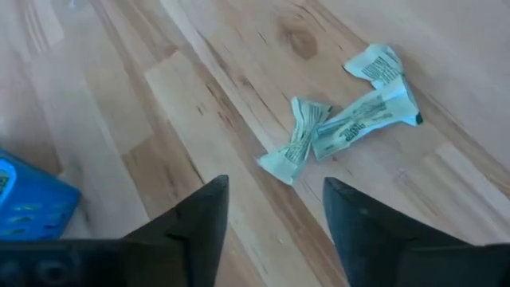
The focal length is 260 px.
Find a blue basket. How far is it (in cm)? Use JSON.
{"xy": [40, 199], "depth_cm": 14.7}
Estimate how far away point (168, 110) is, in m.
0.19
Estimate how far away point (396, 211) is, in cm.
7.5
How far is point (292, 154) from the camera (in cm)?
16.0
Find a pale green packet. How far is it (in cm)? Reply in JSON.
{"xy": [282, 163], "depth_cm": 16.0}
